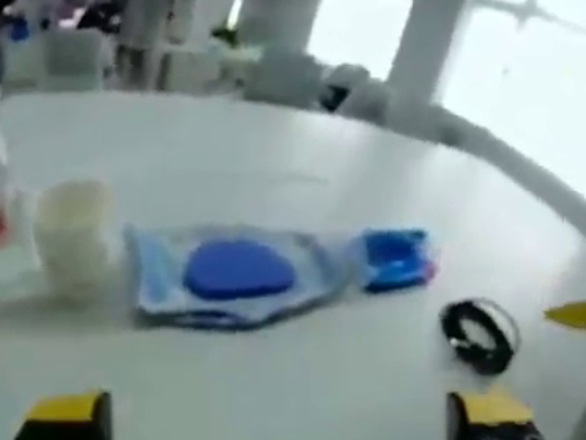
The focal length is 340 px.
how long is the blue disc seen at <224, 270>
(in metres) Roughly 0.106 metres
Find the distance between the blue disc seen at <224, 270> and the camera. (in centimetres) Roughly 31.0 centimetres
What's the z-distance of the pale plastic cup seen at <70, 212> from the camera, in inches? Roughly 8.7 inches
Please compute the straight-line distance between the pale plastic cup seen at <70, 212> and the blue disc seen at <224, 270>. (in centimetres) Roughly 14.9 centimetres
